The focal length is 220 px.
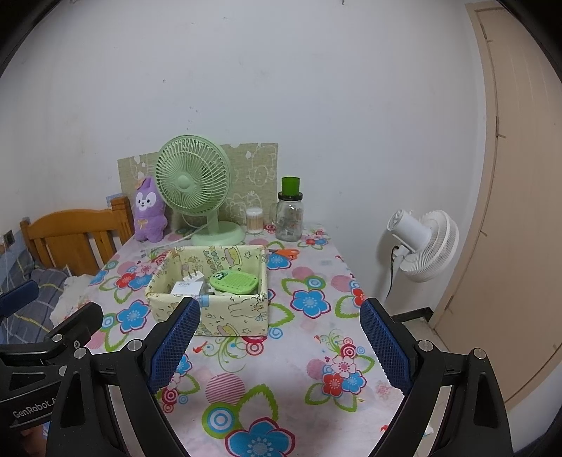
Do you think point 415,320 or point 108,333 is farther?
point 415,320

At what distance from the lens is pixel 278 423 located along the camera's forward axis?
8.17 inches

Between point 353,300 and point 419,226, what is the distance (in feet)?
1.448

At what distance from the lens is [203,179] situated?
46.9 centimetres

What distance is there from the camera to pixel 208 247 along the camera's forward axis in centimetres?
42.0

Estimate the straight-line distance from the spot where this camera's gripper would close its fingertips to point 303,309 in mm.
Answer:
295

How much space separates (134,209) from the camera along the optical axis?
69.1 cm

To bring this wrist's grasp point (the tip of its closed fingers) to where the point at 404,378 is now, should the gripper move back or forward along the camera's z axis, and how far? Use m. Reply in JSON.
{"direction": "back", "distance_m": 0.070}

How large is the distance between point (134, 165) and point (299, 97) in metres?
0.616

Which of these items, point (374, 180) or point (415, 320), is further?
point (415, 320)

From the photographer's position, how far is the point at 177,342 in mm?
84

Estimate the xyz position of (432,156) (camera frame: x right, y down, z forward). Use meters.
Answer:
(0.654, -0.361, 0.700)

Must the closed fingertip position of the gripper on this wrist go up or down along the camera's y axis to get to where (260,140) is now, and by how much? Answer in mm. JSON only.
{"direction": "up", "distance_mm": 360}

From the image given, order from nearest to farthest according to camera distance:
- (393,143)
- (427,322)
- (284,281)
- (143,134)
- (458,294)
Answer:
(284,281) < (143,134) < (393,143) < (458,294) < (427,322)

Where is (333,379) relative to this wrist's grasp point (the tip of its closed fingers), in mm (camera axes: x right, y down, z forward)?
(79, 168, 137)

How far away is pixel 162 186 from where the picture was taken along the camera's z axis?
19.11 inches

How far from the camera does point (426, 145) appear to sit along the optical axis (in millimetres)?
677

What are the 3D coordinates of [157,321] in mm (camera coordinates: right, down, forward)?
(-208, 139, 310)

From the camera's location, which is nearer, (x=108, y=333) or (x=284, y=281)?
(x=108, y=333)

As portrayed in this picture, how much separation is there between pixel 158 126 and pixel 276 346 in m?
0.734

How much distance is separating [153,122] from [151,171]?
174mm

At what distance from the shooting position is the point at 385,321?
8.6cm

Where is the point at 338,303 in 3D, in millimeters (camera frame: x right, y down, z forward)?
(121, 127, 418)

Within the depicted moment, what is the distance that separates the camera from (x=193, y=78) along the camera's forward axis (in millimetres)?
513

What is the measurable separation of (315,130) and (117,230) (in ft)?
2.777

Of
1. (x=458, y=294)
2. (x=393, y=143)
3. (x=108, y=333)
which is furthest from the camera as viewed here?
(x=458, y=294)

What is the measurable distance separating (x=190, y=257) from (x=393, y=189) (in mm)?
762
